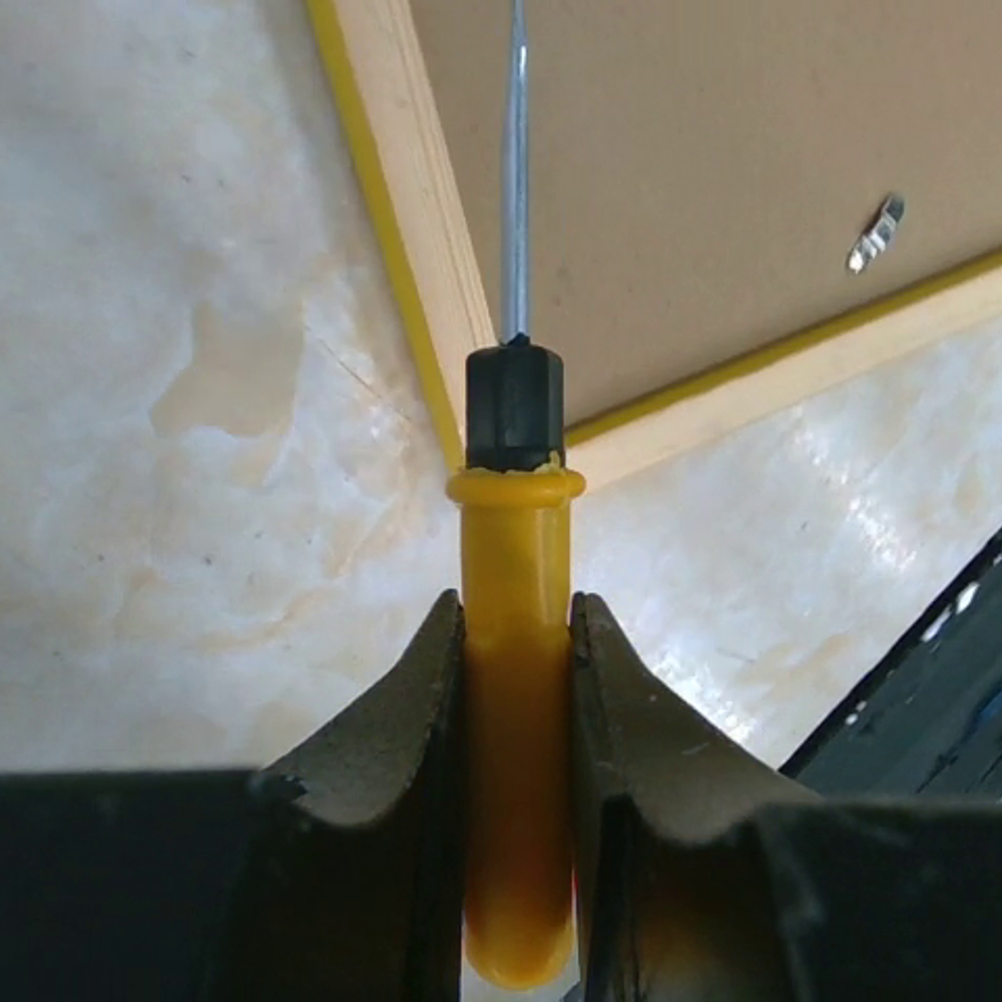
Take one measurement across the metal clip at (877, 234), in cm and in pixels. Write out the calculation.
Real size ~ 2.5 cm
Edge pixels: (851, 273), (902, 199)
Size in pixels = sqrt((902 - 851)**2 + (273 - 199)**2) = 90 px
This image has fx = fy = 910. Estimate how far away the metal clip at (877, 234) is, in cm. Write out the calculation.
Depth = focal length * real size / size in pixels = 910 * 2.5 / 90 = 25.3 cm
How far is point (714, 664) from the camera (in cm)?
30.4
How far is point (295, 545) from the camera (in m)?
0.226
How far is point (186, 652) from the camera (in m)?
0.224
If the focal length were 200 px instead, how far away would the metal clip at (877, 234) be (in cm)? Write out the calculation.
Depth = focal length * real size / size in pixels = 200 * 2.5 / 90 = 5.6 cm
